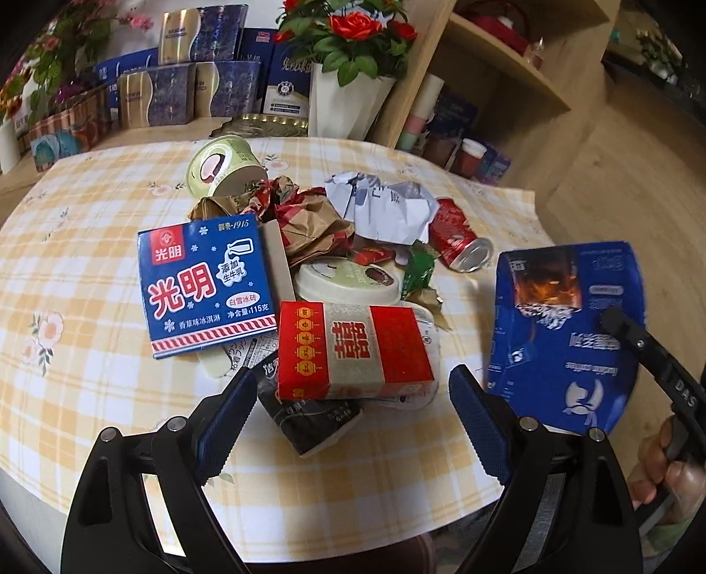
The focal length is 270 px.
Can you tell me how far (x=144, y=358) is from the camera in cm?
15.8

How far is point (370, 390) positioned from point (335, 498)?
0.284 feet

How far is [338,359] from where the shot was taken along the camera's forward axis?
0.463 feet

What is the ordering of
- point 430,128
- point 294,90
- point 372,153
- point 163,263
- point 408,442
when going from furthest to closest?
point 430,128 > point 294,90 > point 372,153 > point 408,442 > point 163,263

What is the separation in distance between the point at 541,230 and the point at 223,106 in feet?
2.914

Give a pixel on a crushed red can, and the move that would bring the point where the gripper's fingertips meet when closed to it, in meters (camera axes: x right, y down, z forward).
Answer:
(459, 238), offset (0.124, -0.098, 0.159)

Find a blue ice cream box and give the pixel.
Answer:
(203, 283)

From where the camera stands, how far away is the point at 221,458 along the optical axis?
0.071m

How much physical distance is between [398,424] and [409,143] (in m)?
0.560

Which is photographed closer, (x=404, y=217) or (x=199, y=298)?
(x=199, y=298)

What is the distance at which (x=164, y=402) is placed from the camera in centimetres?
14.6

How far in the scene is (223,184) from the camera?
0.718ft

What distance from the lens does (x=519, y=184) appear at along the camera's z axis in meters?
0.625

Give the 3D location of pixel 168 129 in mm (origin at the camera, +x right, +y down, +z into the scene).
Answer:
(-445, -400, 458)

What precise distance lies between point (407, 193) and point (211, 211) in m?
0.186

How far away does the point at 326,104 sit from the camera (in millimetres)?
431

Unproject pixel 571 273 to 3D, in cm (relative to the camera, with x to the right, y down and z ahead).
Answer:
(16.8, -1.5, 15.6)

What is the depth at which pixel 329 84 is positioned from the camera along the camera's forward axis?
1.288 ft

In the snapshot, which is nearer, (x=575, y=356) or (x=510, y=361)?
(x=575, y=356)
